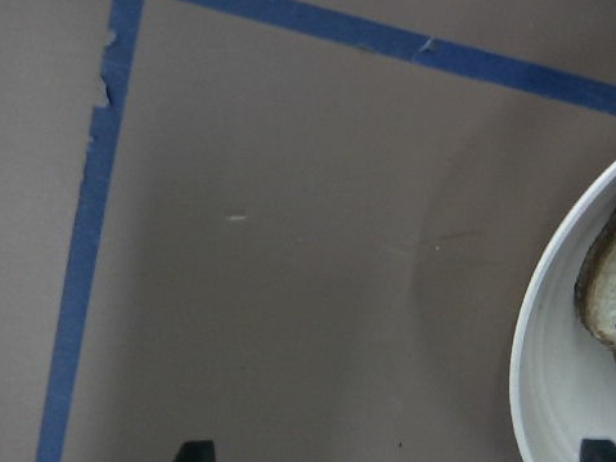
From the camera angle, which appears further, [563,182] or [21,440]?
[21,440]

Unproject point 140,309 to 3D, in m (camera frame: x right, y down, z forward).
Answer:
(-0.063, 0.030, 0.229)

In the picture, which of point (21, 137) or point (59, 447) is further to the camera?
point (59, 447)

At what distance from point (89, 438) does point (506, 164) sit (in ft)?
0.64

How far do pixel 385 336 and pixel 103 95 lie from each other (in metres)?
0.13

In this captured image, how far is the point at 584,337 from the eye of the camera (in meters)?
0.22

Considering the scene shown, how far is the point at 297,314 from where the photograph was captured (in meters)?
0.23

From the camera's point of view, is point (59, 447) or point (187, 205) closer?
point (187, 205)

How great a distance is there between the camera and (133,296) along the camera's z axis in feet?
0.75

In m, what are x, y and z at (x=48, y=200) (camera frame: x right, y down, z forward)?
(-0.092, -0.011, 0.219)

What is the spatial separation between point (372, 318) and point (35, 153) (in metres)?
0.14

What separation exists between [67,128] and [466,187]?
14.2 cm

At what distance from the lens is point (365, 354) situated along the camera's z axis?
0.23 meters

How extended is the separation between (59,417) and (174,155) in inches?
4.53

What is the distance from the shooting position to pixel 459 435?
24.0 cm

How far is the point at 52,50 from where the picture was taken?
0.681 ft

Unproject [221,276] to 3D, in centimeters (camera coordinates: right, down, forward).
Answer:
(-3.2, 1.7, 22.5)

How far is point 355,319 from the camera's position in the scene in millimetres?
228

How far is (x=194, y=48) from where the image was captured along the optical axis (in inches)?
8.12

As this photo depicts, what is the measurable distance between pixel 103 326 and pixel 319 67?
12.5cm

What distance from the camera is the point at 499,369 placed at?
0.23 meters
